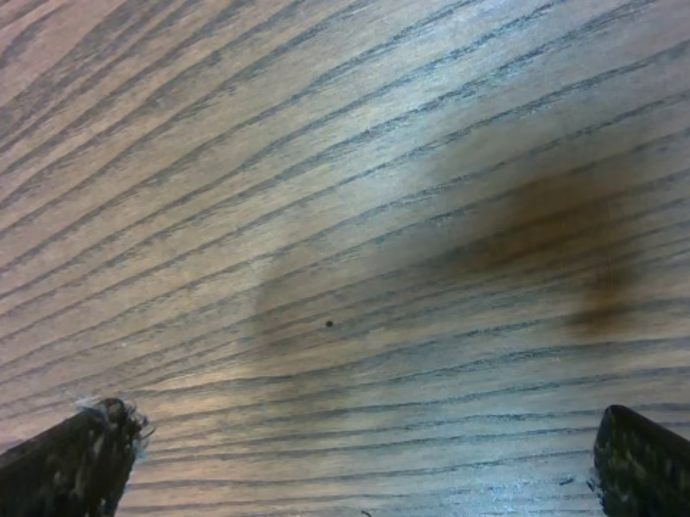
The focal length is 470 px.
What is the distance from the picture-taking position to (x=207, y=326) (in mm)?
152

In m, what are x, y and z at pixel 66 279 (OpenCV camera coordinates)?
(-0.096, 0.007, 0.166)

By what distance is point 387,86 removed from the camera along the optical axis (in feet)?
0.393

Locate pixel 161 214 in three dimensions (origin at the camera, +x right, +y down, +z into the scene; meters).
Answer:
(-0.057, -0.014, 0.149)

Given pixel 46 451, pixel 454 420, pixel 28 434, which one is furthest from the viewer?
pixel 28 434

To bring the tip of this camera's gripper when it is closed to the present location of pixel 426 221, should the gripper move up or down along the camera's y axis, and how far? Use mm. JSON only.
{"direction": "up", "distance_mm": 44}

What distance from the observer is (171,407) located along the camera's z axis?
16.4 cm

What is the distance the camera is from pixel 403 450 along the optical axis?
5.50 inches

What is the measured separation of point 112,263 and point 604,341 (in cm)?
15.1

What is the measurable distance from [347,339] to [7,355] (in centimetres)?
13.6

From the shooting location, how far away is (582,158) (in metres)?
0.109

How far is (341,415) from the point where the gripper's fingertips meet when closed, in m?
0.051

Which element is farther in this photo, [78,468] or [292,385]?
[292,385]

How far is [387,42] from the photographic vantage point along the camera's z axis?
0.117 m

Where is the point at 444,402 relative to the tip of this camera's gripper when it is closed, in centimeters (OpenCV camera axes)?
(2.3, 0.7, 3.8)

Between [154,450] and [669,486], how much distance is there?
159mm

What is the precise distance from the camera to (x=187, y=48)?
0.442ft

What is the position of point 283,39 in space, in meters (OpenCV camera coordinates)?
(-0.016, -0.059, 0.126)

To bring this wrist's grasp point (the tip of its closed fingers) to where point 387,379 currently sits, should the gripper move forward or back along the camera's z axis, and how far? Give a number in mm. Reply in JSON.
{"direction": "forward", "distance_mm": 42}

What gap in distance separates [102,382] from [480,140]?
15.2 centimetres

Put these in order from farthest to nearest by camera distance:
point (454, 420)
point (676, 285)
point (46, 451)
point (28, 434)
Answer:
point (28, 434)
point (454, 420)
point (676, 285)
point (46, 451)

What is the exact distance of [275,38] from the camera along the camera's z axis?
12.6cm

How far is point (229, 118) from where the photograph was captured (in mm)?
135

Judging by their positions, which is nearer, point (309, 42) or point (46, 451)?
point (46, 451)

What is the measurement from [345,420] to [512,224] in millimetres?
77

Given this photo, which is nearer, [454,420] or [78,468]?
[78,468]
